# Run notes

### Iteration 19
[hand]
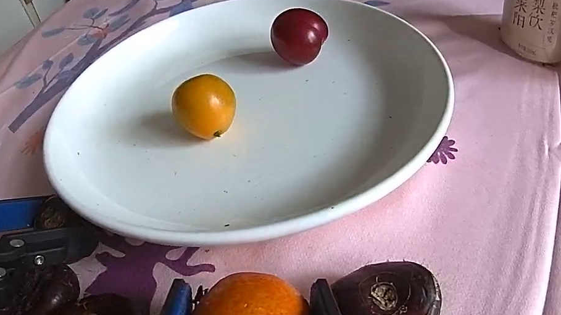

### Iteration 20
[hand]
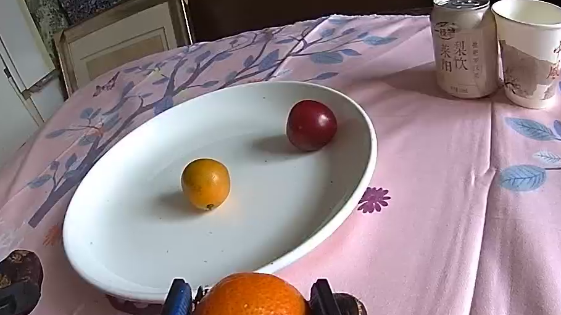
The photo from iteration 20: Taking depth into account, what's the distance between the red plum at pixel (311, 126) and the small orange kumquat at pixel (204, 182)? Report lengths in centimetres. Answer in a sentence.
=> The 3D distance between the red plum at pixel (311, 126) and the small orange kumquat at pixel (204, 182) comes to 9.3 centimeters.
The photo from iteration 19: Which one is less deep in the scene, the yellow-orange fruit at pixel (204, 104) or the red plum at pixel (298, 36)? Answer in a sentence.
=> Comparing how far the yellow-orange fruit at pixel (204, 104) and the red plum at pixel (298, 36) are from the camera, the nearer is the yellow-orange fruit.
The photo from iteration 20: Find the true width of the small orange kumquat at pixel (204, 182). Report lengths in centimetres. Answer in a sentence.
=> To fit around the small orange kumquat at pixel (204, 182), the fingers should spread 3.7 centimeters.
